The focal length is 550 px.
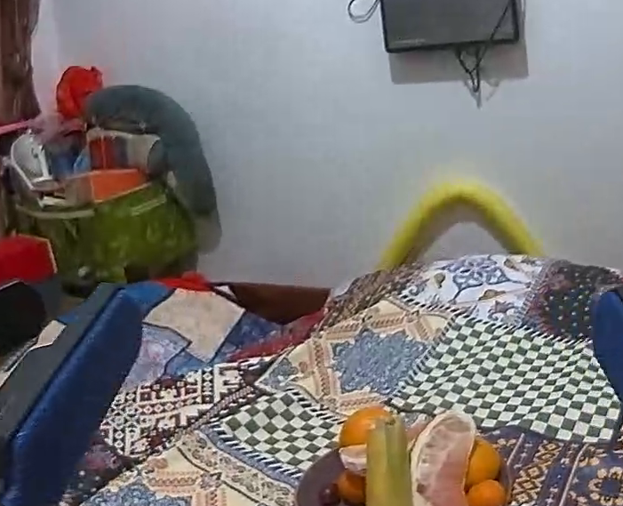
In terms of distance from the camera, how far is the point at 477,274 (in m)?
0.832

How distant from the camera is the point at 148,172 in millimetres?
1866

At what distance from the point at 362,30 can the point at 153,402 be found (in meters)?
1.302

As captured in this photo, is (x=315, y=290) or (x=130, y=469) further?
(x=315, y=290)

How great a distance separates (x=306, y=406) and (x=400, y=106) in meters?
1.183

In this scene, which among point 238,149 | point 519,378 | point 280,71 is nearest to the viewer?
point 519,378

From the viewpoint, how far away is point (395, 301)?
2.644 ft

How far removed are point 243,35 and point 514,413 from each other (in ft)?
5.072

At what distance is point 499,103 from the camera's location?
1.481 meters

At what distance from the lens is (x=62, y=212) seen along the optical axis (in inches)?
68.68

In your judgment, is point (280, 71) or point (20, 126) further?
point (20, 126)

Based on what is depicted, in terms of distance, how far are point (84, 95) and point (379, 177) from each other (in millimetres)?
1228

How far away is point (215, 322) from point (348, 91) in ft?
2.788

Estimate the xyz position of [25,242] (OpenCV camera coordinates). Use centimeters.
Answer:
(-73.5, 0.3, 128.6)

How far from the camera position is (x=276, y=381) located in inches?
27.63

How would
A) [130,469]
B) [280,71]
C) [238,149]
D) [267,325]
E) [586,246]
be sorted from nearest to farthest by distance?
[130,469] < [267,325] < [586,246] < [280,71] < [238,149]

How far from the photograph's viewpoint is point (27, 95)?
2.017m

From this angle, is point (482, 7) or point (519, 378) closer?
point (519, 378)

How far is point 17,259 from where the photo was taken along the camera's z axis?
1214mm

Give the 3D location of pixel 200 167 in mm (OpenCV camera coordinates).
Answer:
(-390, -289, 1887)

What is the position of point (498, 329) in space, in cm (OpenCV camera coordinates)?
(25.3, 11.2, 73.0)

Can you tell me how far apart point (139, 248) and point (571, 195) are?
138.3 cm

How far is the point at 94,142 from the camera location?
5.945 ft
